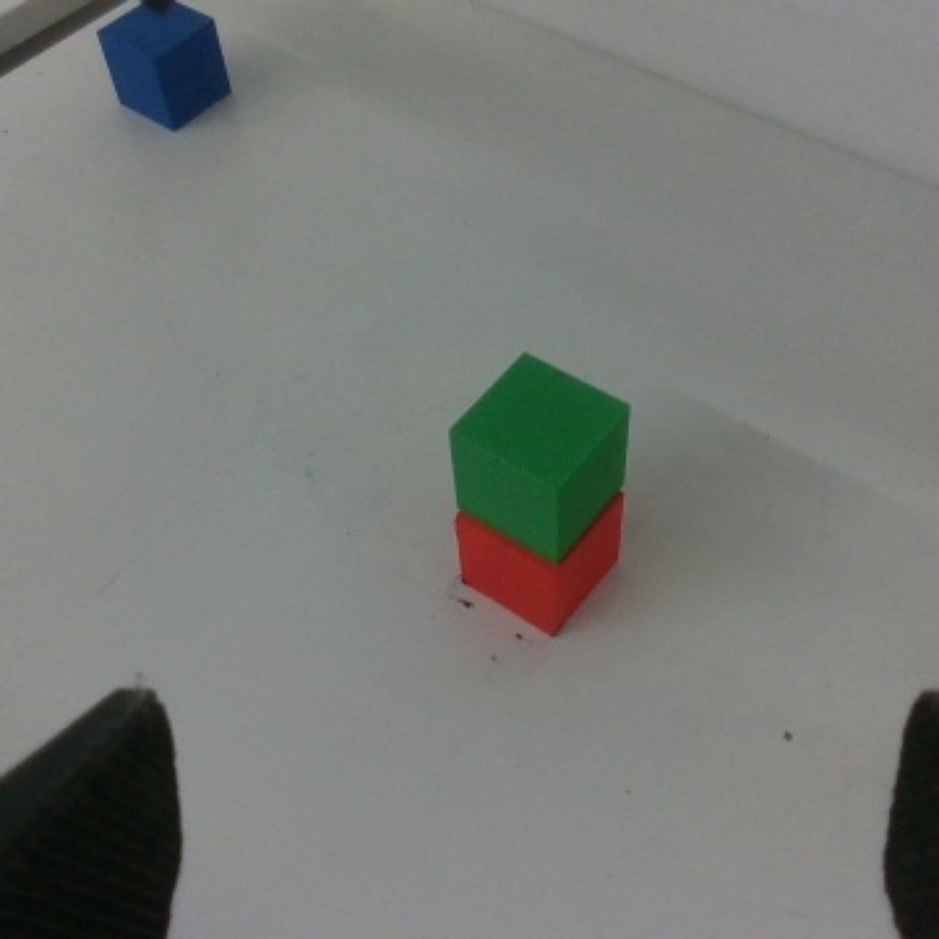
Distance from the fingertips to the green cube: 31.2 centimetres.
